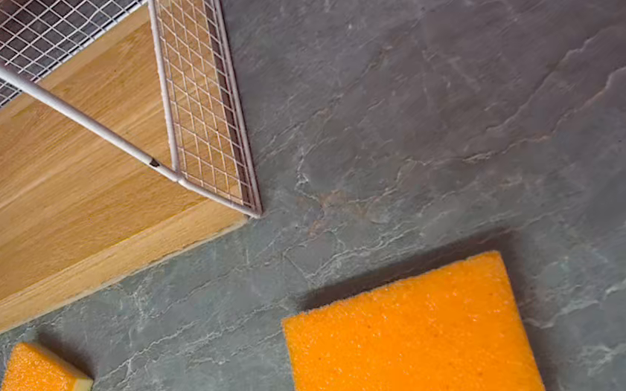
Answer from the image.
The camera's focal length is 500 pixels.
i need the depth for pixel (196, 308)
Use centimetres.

31.8 centimetres

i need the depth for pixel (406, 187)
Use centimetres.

28.2 centimetres

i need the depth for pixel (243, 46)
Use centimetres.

35.6 centimetres

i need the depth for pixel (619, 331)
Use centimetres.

22.5 centimetres

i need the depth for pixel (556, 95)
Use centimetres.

26.4 centimetres

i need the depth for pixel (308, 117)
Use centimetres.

32.0 centimetres

